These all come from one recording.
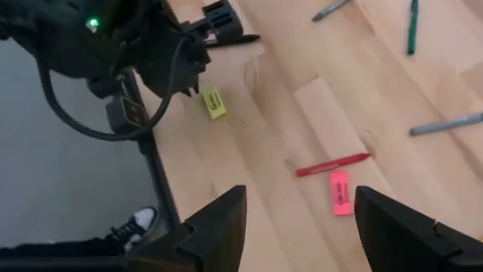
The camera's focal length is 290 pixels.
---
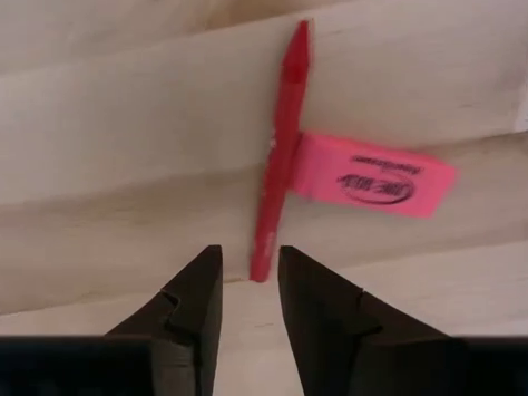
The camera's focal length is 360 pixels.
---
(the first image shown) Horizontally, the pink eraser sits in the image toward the right.
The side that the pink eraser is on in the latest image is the right.
